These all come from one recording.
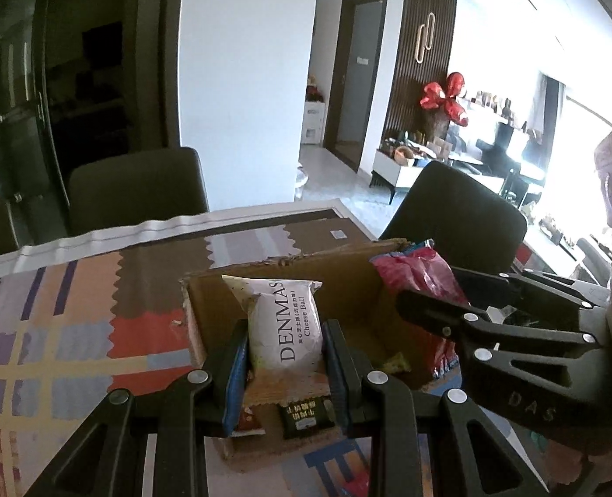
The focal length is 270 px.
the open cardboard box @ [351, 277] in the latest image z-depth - 279 mm
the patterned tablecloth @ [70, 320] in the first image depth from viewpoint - 283 mm
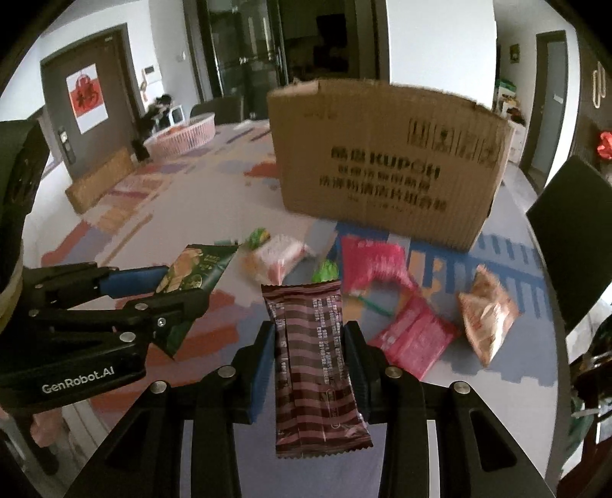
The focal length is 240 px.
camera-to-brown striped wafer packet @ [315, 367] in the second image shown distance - 102 mm
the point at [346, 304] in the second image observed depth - 198 mm
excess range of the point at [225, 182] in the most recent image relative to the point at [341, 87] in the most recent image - 122 mm
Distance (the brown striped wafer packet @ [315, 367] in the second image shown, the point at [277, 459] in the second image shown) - 88 mm
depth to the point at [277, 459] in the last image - 117 mm
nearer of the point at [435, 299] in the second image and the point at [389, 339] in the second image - the point at [389, 339] in the second image
